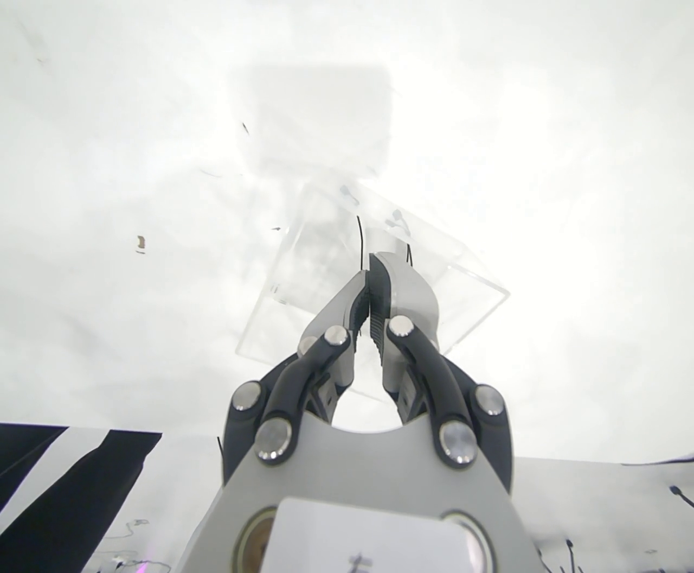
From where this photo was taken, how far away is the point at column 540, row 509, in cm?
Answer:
198.8
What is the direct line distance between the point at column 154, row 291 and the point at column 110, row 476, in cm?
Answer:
85.0
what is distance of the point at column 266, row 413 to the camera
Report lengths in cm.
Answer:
6.1
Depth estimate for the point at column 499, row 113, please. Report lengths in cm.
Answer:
10.4
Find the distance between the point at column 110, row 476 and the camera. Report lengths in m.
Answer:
0.600
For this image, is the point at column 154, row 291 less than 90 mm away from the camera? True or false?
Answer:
False
